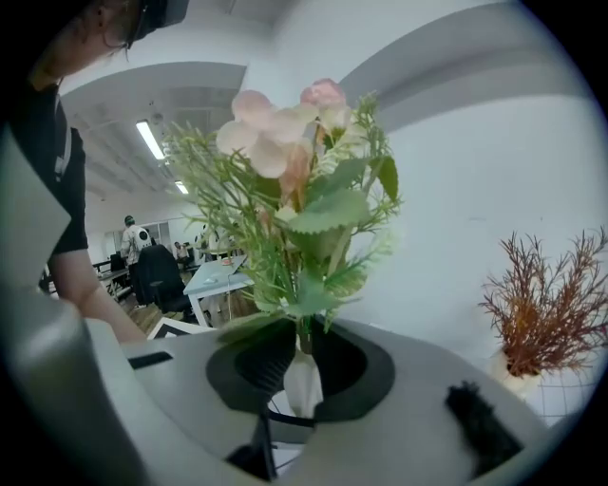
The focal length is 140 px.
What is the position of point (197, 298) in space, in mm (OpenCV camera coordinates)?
(-746, 387, 808)

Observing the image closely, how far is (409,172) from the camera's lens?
335 millimetres

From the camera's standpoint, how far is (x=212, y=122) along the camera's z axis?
168.9 centimetres

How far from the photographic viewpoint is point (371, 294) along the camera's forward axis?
519 millimetres

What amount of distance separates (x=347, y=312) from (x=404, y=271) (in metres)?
0.38

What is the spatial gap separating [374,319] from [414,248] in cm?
33.9

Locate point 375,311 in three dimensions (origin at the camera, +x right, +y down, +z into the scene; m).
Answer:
(0.280, 0.280, 0.510)

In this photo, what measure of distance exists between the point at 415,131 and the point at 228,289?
4.140ft

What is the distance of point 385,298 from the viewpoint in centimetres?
46.9

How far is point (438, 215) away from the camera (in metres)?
0.29

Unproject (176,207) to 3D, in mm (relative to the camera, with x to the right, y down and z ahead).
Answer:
(-4217, -1138, 3653)

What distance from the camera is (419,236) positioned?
0.35 m

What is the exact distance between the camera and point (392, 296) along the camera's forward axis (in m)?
0.44

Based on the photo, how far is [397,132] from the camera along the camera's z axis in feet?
1.07

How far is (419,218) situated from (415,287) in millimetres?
209

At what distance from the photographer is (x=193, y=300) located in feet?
2.60

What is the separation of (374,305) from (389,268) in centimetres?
17.6
